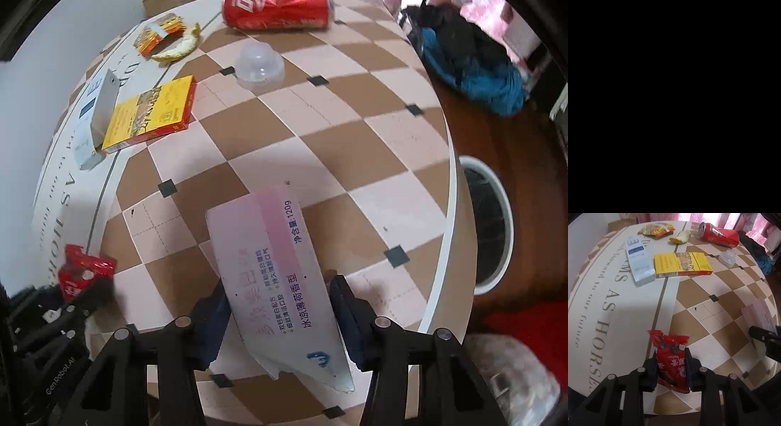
In this photo, of the round table seen at (x=621, y=311) and the red snack wrapper seen at (x=670, y=352), the more distant one is the round table.
The distance between the camera and the surface at (x=618, y=370) comes out to 11.9 centimeters.
Comparing the surface at (x=664, y=365) with the yellow box seen at (x=682, y=262), the nearer to the camera is the surface at (x=664, y=365).
The camera is separated from the peel seen at (x=681, y=237) by 18.2 centimeters.
The depth of the surface at (x=593, y=315) is 14.0 centimeters.
